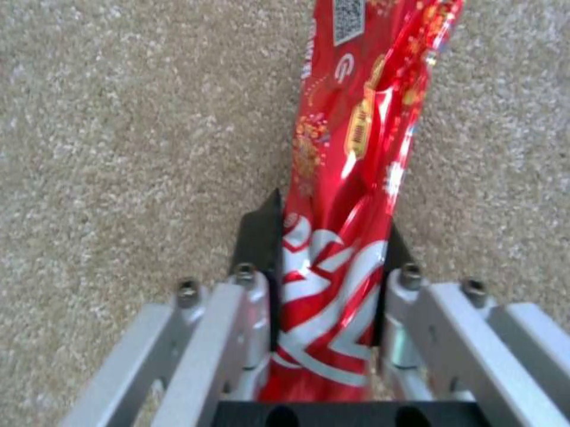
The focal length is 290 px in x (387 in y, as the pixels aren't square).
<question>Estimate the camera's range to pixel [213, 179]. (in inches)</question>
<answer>That's 5.3 inches.</answer>
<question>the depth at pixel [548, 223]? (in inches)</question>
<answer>The camera is 5.2 inches from pixel [548, 223].</answer>
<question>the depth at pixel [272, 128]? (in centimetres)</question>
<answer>I'd estimate 13.6 centimetres.</answer>
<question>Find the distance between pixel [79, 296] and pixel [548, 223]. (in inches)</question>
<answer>Roughly 8.5 inches.</answer>
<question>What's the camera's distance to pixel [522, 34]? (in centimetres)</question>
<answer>Around 13.9 centimetres.</answer>
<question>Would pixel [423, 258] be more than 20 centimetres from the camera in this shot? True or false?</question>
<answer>false</answer>
